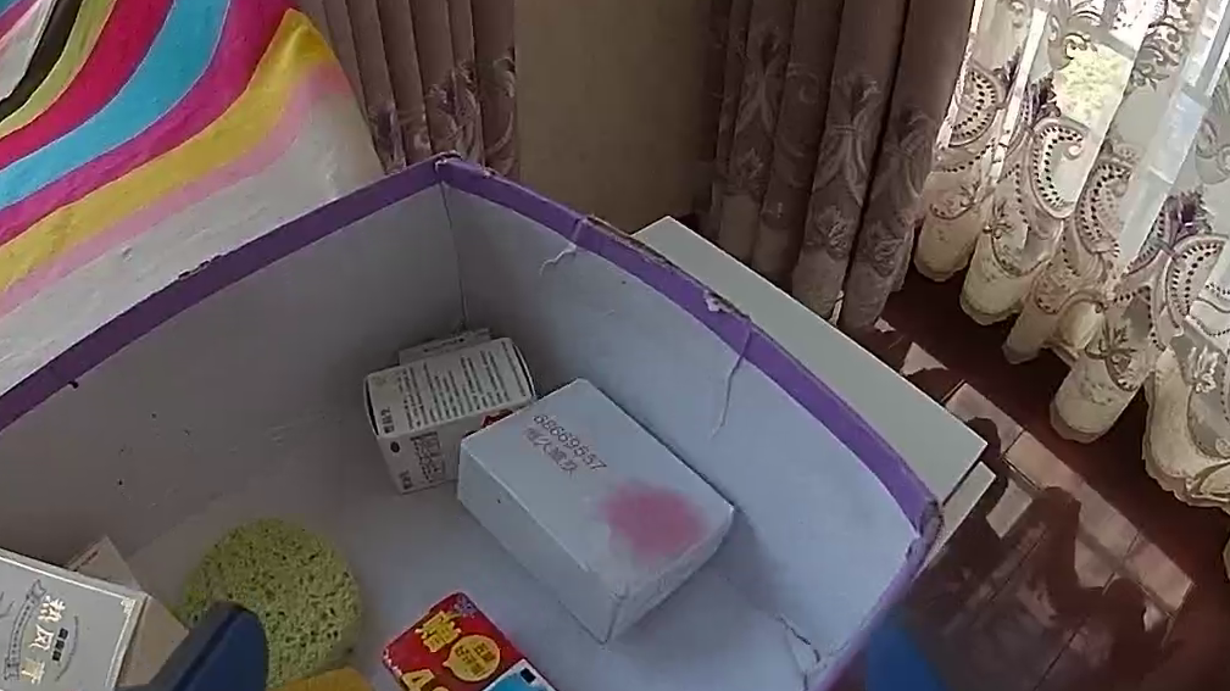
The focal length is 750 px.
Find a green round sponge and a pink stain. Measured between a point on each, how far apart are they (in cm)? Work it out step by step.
Green round sponge: at (279, 594), depth ≈ 27.8 cm
Pink stain: at (664, 522), depth ≈ 27.5 cm
Difference across the image ≈ 15.5 cm
Depth difference = 27.8 - 27.5 = 0.3 cm
Distance = sqrt(difference across the image^2 + depth difference^2) = sqrt(15.5^2 + 0.3^2) = 15.5 cm
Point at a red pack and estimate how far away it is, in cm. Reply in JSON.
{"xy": [474, 673], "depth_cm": 24.4}
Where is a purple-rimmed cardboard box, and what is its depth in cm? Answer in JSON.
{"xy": [816, 417], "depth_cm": 22.3}
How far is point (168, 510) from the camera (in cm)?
30.1
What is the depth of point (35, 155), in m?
0.356
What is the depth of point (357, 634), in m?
0.275
